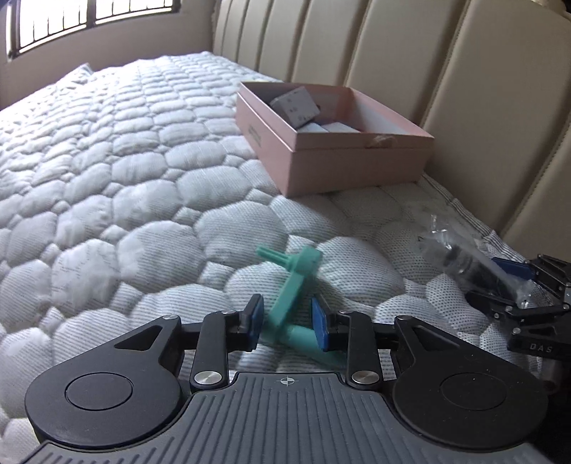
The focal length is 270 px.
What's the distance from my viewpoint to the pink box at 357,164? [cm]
25.9

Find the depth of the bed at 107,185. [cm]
24.2

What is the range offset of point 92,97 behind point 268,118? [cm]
23.2

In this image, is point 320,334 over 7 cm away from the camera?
yes

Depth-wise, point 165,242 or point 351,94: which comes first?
point 165,242

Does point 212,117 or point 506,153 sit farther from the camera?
point 212,117

